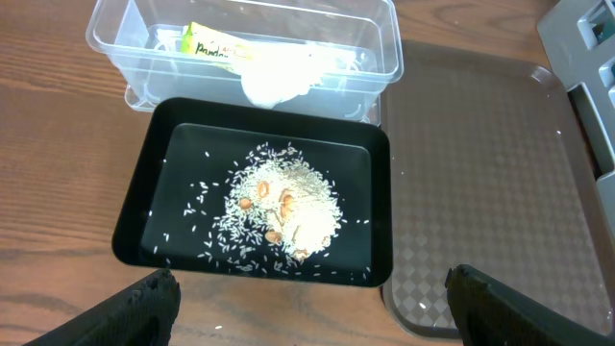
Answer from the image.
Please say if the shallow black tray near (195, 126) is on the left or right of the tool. left
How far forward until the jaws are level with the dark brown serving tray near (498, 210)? about 265 mm
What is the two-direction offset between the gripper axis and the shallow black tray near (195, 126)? left: 141 mm; down: 44 mm
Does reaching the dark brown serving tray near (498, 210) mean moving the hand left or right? right
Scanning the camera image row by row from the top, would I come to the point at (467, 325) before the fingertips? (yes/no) no
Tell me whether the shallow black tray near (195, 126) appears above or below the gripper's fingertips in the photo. above
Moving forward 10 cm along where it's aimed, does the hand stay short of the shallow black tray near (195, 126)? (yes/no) yes
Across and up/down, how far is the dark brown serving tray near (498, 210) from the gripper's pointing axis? right: 240 mm; down: 144 mm
